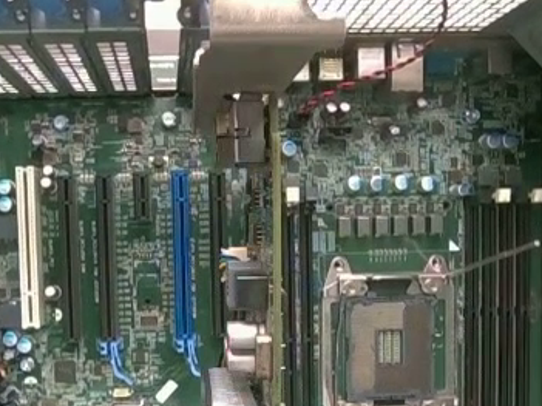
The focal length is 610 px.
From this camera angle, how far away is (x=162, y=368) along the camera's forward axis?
1.071 feet

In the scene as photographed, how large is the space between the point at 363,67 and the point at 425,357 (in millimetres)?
164

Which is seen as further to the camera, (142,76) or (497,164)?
(497,164)

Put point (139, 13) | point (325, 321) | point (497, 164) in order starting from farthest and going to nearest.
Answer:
point (497, 164) > point (325, 321) > point (139, 13)

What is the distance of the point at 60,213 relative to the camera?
0.319 m

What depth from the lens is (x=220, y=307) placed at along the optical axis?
13.00 inches

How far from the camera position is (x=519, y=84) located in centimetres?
36.8

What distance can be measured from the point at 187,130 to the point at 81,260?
3.63 inches

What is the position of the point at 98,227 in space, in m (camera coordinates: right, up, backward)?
(-0.094, -0.013, -0.325)

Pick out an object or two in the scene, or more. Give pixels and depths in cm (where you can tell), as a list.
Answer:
- square silver processor socket [386,349]: 34.7 cm
- gpu [278,349]

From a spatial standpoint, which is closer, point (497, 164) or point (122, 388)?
point (122, 388)

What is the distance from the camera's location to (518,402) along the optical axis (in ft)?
1.167

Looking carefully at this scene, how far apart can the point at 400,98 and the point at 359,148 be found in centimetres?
3.7

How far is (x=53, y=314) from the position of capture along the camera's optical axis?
318 mm

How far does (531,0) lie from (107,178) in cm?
21.6

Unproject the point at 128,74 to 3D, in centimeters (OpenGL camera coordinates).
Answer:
(-6.8, 6.1, -29.2)

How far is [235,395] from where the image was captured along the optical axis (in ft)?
0.446

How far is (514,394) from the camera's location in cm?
35.8
